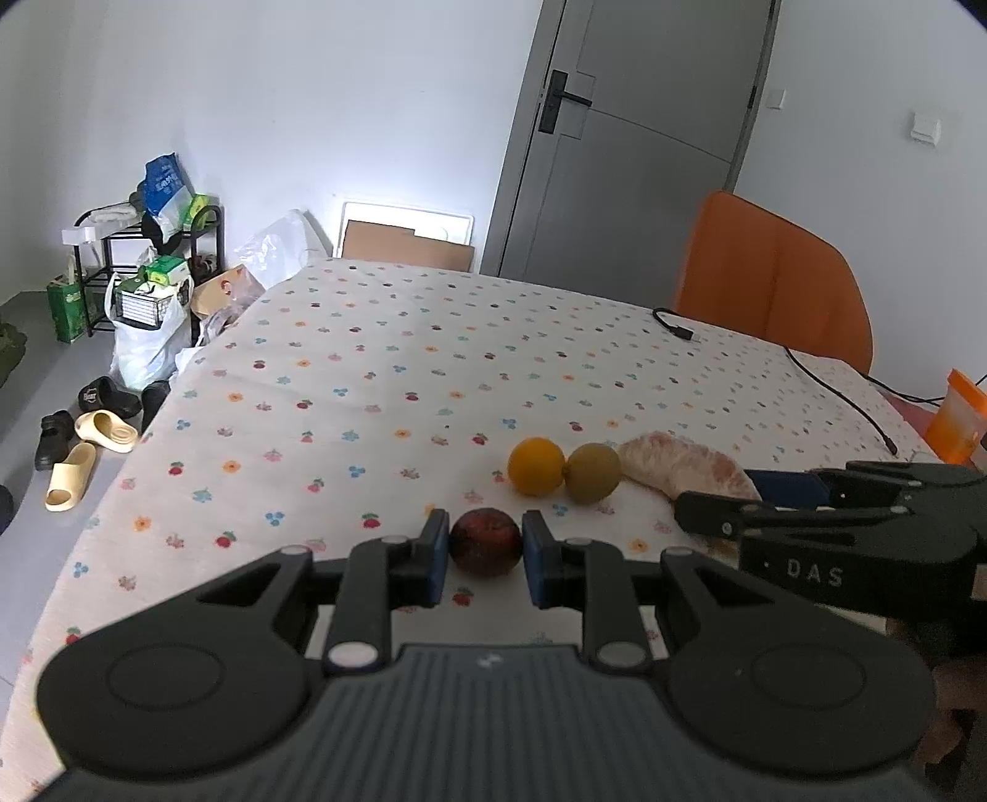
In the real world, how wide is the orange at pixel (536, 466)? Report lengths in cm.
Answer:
2.4
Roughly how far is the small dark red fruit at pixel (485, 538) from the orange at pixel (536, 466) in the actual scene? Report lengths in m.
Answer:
0.059
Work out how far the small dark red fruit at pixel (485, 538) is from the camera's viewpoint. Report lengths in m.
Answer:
0.135
